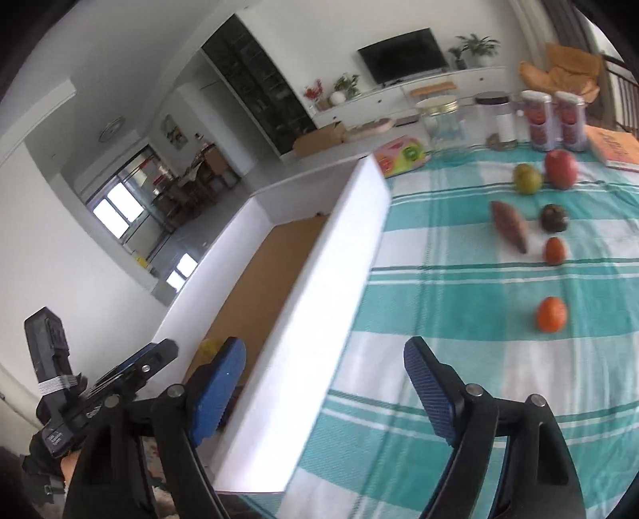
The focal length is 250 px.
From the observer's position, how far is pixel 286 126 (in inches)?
112.47

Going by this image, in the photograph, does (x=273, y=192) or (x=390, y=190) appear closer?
(x=390, y=190)

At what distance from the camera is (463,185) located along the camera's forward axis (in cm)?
34.3

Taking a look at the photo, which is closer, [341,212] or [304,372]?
[304,372]

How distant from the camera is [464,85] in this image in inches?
62.34

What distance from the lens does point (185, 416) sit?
0.065 metres

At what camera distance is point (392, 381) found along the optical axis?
0.218m

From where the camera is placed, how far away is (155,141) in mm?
3818

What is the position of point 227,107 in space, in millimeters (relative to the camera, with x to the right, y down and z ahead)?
(-1778, -3121, 3550)

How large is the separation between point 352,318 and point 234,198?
11.629 feet

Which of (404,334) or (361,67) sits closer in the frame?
(404,334)

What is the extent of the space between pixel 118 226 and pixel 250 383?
5.519 m

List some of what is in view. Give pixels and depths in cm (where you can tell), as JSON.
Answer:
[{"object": "fruit-print card", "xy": [401, 158], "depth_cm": 44.3}, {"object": "tangerine", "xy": [552, 313]}, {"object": "green-yellow fruit", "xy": [527, 178]}, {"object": "orange book", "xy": [615, 150]}, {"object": "red apple", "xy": [561, 170]}, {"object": "sweet potato", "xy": [509, 232], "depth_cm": 23.2}]

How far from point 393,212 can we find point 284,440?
358mm

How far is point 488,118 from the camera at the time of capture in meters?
0.331

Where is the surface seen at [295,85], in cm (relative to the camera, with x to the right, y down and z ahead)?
(-34.2, -231.1, 234.2)

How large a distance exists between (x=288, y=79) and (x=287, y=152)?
3.629ft

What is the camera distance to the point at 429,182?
15.49 inches
